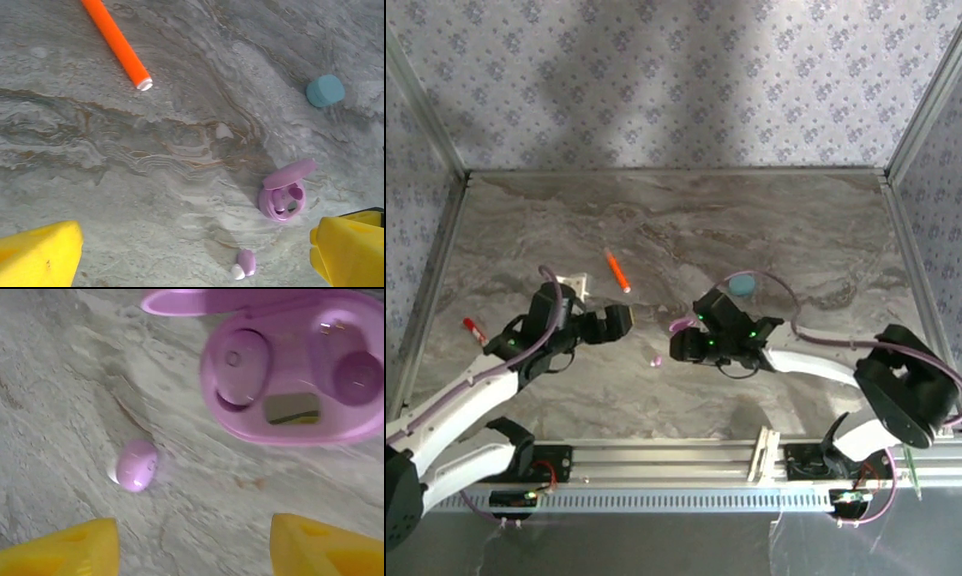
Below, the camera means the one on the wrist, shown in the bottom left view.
Grasp planning: width of the pink earbud seen at column 133, row 465? -> It measures about 1.7 cm.
